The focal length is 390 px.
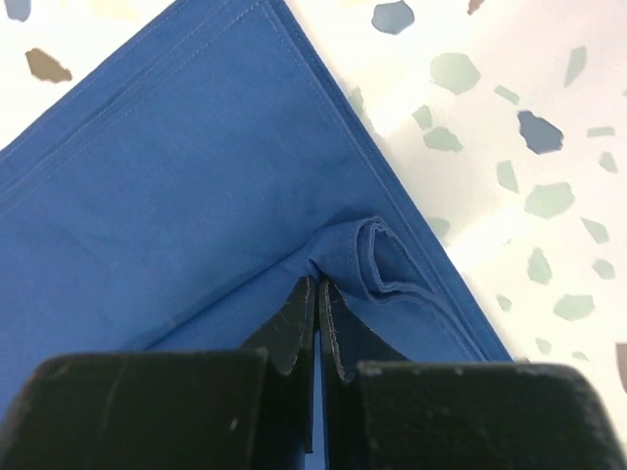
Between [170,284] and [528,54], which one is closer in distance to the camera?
[528,54]

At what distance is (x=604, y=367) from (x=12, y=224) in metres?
0.276

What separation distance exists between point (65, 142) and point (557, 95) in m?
0.201

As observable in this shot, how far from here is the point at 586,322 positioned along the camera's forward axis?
17.1 cm

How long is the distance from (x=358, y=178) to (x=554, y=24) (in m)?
0.094

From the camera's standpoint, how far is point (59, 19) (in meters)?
0.151

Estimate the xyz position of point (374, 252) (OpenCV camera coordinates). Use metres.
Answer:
(0.022, 0.005, 0.161)

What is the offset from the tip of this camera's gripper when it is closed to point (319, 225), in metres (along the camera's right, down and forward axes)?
(0.001, -0.024, 0.013)

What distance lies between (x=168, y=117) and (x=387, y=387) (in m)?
0.154

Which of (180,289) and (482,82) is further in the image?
(180,289)

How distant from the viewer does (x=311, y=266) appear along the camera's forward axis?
0.157 m

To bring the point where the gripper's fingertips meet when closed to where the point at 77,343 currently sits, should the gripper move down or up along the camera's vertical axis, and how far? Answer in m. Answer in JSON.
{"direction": "down", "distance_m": 0.031}

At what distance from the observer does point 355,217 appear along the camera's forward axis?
161 millimetres

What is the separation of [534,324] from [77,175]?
0.210 m

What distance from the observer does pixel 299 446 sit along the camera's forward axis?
0.070 meters

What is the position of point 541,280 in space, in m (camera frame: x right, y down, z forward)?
(0.096, 0.017, 0.167)

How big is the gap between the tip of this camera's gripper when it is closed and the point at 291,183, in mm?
44

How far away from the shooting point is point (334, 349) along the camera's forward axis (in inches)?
3.13

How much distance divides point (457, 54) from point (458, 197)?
5.6cm

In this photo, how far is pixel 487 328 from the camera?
6.74 inches

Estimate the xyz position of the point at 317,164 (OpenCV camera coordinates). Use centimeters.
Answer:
(-0.1, -3.1, 15.7)

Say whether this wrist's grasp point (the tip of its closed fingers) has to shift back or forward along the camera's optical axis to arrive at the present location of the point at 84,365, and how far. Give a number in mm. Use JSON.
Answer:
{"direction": "back", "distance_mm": 116}

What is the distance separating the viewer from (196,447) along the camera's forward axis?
0.030 m

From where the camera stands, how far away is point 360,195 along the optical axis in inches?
6.27
